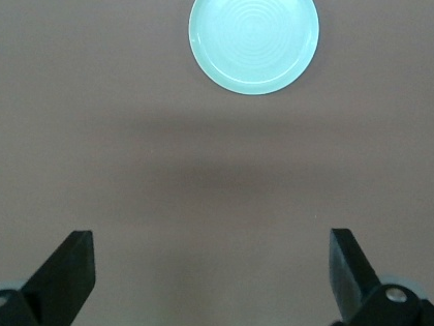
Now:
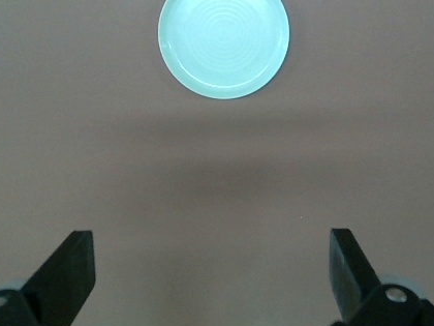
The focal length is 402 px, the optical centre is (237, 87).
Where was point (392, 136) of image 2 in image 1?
[412, 141]
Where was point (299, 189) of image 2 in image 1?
[317, 189]
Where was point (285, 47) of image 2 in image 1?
[313, 46]
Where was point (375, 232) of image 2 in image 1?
[389, 235]
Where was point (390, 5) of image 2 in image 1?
[419, 12]
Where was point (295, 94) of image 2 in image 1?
[319, 94]
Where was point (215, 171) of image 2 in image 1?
[235, 166]
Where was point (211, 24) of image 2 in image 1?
[241, 20]
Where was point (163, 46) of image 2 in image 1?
[193, 39]
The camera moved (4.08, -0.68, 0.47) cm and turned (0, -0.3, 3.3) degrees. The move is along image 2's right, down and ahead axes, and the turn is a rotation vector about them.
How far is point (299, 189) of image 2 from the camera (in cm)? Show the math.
In image 1: (317, 189)
Lens distortion: small
Without the rotation = (317, 189) rotated by (0, 0.3, -3.3) degrees = (325, 184)
Parallax in x = 325 - 299 = 26 px
Pixels from centre = 325 - 237 = 88 px
Depth = (focal length * move right - pixels from centre * move ahead) / parallax = (402 * 4.08 - 88 * 0.47) / 26 = (1640.16 - 41.36) / 26 = 1598.8 / 26 = 61.5 cm
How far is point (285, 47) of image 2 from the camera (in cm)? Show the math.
In image 1: (313, 46)
Lens distortion: small
Without the rotation = (313, 46) rotated by (0, 0.3, -3.3) degrees = (313, 42)
Parallax in x = 313 - 285 = 28 px
Pixels from centre = 313 - 237 = 76 px
Depth = (focal length * move right - pixels from centre * move ahead) / parallax = (402 * 4.08 - 76 * 0.47) / 28 = (1640.16 - 35.72) / 28 = 1604.44 / 28 = 57.3 cm
